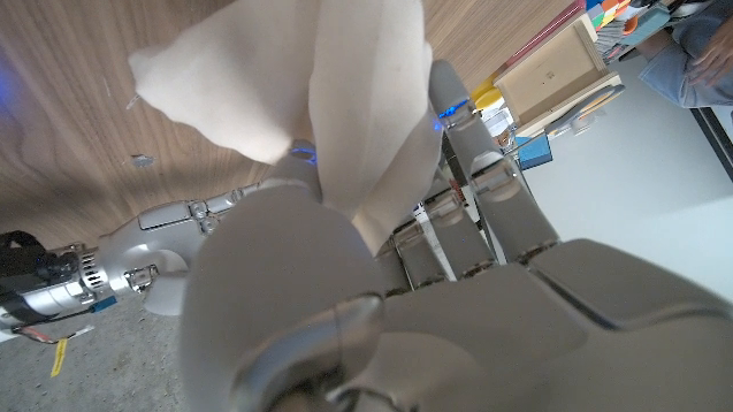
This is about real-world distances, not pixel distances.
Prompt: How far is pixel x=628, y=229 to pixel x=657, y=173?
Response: 32.9 cm

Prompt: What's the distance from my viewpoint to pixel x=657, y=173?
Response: 142.7 cm

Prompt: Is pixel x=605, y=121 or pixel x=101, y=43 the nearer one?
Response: Pixel x=101, y=43

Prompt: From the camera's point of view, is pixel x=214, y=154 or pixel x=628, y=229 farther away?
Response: Pixel x=628, y=229

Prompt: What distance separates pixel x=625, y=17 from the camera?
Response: 50.1 cm

